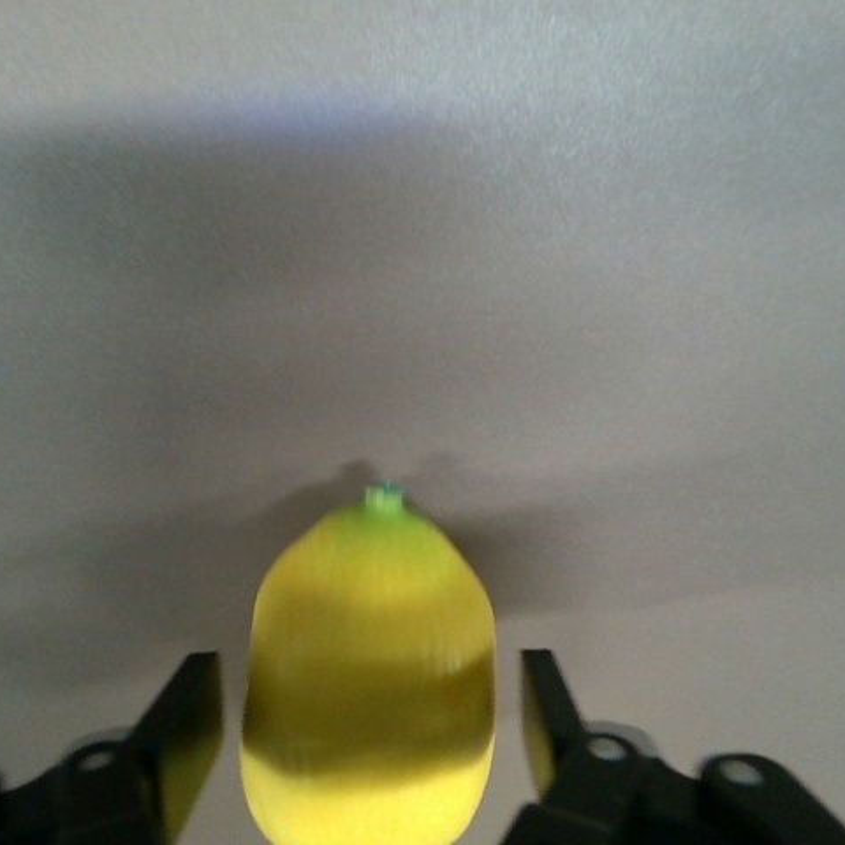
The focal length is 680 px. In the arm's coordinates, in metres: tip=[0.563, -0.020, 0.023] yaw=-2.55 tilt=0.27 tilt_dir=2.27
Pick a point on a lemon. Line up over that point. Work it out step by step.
Lemon: at (370, 676)
Spot straight below the gripper: (371, 673)
Gap right in the image: about 0.001 m
Gap up in the image: about 0.025 m
Image right, in the arm's axes = (cos(yaw), sin(yaw)) = (cos(-2.55), sin(-2.55)) = (-0.830, -0.558)
Image up, in the arm's axes = (-sin(yaw), cos(yaw)) = (0.558, -0.830)
Move = gap right * image right + gap up * image up = 0.001 * (-0.830, -0.558) + 0.025 * (0.558, -0.830) = (0.013, -0.021) m
Target = tip + move = (0.563, -0.020) + (0.013, -0.021) = (0.576, -0.041) m
Length of the move = sqrt(0.013^2 + (-0.021)^2) = 0.025 m
Lined up to begin with (within 0.02 m)? 0.025 >= 0.02, so no
